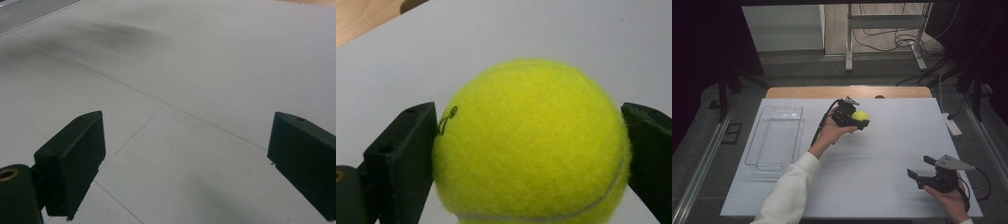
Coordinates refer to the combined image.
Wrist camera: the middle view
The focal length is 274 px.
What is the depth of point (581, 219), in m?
0.087
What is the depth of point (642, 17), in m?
0.305
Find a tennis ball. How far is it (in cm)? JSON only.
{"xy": [532, 157], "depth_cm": 8.1}
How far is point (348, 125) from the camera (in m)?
0.198
